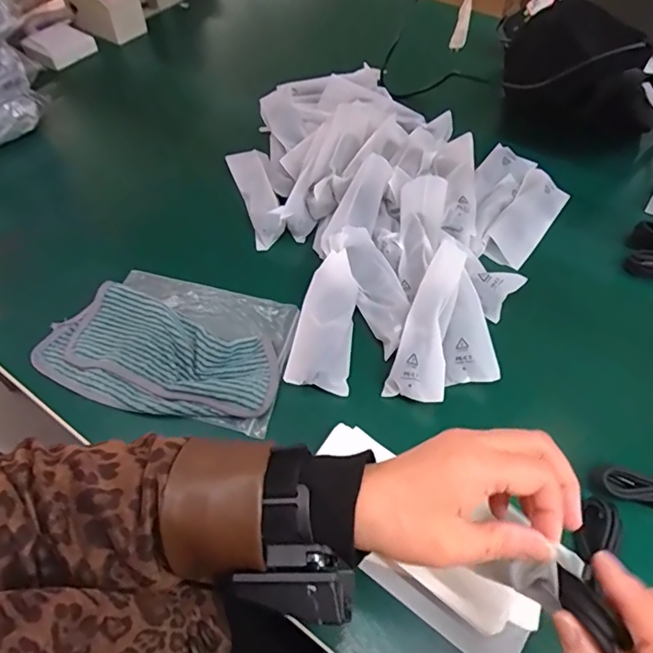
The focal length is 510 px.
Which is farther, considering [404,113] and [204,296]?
[404,113]

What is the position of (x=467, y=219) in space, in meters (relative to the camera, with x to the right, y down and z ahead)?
(0.158, -0.120, 0.570)

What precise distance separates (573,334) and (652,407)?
4.62 inches

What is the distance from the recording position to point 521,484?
0.27 meters

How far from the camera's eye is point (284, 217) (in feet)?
1.90

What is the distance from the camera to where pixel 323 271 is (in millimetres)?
526

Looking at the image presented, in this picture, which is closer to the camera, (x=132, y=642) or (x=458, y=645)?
(x=132, y=642)

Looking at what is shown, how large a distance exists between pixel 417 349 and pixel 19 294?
0.86 meters

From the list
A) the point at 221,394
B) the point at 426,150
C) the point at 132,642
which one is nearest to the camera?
the point at 132,642

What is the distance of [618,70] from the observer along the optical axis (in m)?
0.62

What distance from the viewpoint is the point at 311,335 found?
0.49 m

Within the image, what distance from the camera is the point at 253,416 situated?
1.505 feet

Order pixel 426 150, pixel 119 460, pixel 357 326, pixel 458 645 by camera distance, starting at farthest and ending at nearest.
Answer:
pixel 426 150 → pixel 357 326 → pixel 458 645 → pixel 119 460

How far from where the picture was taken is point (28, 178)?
76.8 cm

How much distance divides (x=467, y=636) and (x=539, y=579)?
0.402ft

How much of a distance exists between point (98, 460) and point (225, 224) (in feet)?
3.02

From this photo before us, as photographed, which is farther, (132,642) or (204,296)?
(204,296)

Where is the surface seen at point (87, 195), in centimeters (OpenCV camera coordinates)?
(-42.7, -23.5, 90.9)

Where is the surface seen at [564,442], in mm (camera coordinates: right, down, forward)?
(300, 147, 641)

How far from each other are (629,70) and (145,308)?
632 millimetres

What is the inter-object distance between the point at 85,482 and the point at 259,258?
1.03 meters

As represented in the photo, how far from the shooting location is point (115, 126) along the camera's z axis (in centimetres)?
84.5

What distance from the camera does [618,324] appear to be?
597 mm
